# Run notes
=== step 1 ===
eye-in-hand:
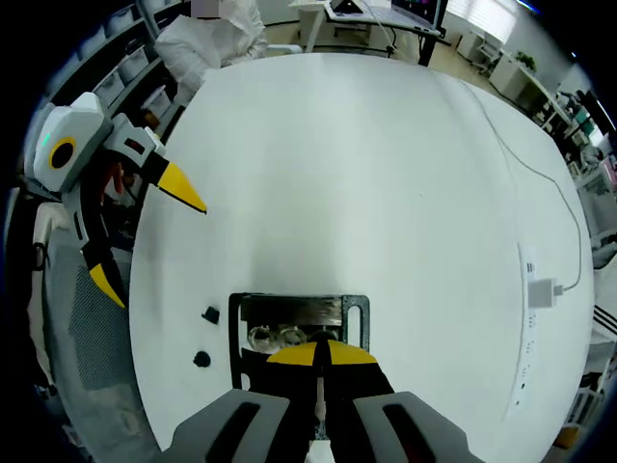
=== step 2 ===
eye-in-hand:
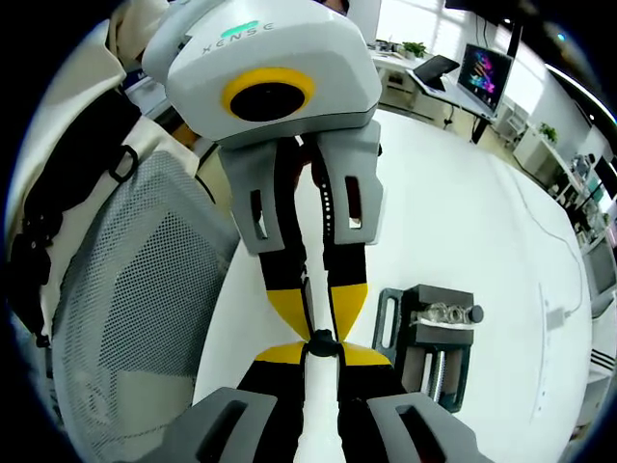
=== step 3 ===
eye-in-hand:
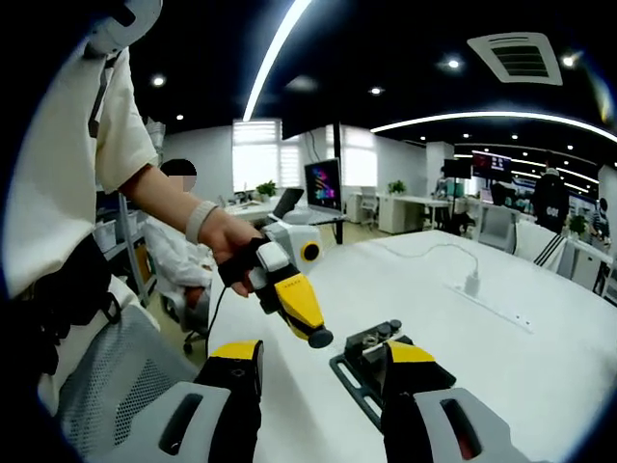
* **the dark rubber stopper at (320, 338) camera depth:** 133 mm.
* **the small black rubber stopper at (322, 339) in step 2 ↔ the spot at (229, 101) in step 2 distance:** 125 mm.
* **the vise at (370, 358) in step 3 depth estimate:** 227 mm.
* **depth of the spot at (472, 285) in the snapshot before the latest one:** 230 mm.
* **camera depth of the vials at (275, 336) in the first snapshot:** 135 mm.
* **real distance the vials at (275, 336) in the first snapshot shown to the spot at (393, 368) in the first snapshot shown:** 126 mm.
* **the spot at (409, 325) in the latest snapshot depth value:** 342 mm.
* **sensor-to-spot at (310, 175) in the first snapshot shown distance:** 221 mm.
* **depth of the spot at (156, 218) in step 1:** 216 mm.
